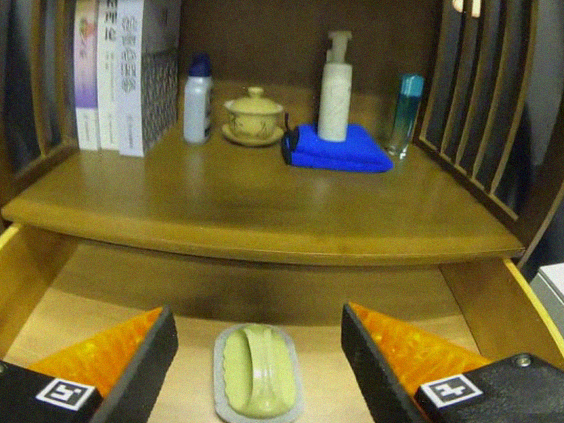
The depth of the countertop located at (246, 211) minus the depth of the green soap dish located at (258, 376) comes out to 0.077 m.
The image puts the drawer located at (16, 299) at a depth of 0.255 m.
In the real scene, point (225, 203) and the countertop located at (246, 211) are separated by 0.025 m, point to point.
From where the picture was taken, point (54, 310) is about 0.296 m away.
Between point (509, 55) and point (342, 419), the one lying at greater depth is point (509, 55).
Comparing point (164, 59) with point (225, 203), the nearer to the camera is point (225, 203).
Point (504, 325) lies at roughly 0.280 m from the camera.
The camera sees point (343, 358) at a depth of 0.304 m.
